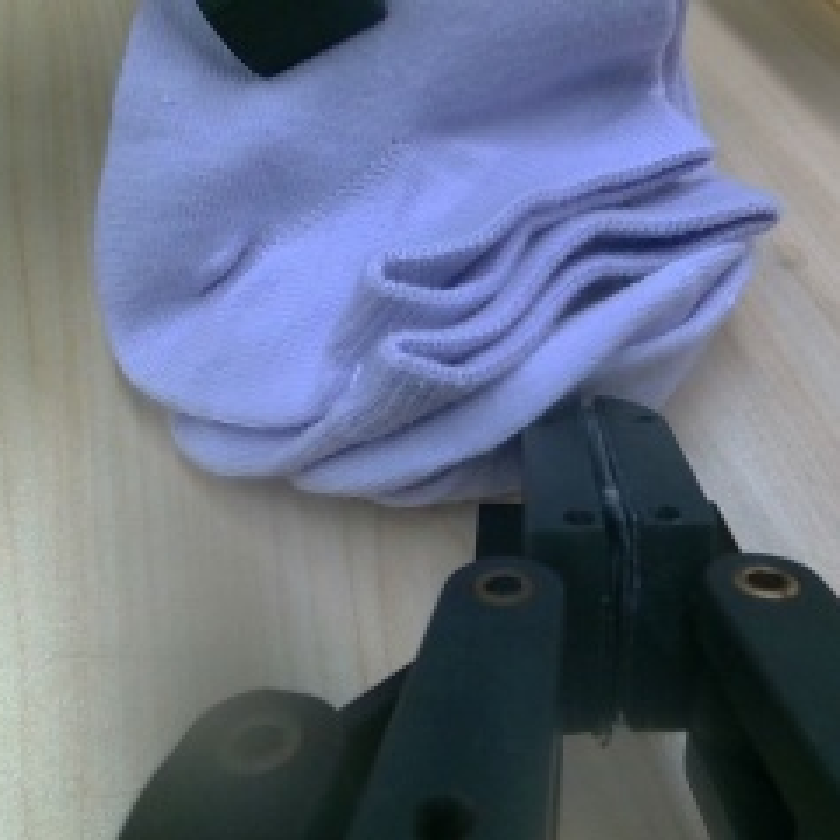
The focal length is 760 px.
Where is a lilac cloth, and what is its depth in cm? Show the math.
Pixel: (425, 225)
Edges: (99, 252), (747, 252)
Apparent size = 747 − 99 = 648 px
True size ≈ 9.6 cm
Depth = focal length × true size / apparent size = 760 × 9.6 / 648 = 11.3 cm
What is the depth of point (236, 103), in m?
0.111
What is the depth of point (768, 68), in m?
0.168
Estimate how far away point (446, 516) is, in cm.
11.5
